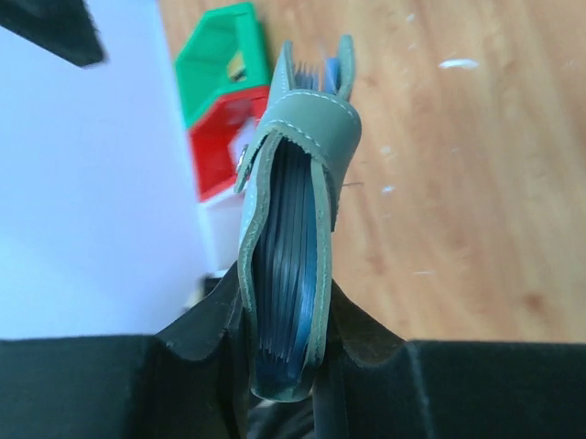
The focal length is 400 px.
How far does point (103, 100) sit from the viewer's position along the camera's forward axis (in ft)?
2.601

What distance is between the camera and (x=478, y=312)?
0.351m

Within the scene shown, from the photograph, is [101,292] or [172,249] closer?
[101,292]

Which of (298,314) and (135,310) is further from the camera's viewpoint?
(135,310)

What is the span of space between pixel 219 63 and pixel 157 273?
39.8cm

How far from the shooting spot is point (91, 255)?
2.292 ft

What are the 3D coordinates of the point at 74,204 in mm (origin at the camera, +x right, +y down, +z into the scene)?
(-396, -27, 708)

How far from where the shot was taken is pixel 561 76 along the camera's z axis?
0.914ft

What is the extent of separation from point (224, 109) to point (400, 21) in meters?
0.266

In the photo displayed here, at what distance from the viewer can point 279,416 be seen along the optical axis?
430 millimetres

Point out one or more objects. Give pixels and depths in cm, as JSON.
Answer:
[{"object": "card holder", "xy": [301, 137], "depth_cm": 9.6}]

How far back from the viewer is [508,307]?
32.8cm

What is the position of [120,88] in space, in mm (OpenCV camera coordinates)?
(-360, -274, 819)

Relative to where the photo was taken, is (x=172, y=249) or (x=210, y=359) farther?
(x=172, y=249)

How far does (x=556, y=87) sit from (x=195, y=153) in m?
0.494

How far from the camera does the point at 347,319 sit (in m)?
0.091

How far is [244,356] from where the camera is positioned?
3.66 inches

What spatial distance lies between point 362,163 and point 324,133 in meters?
0.353
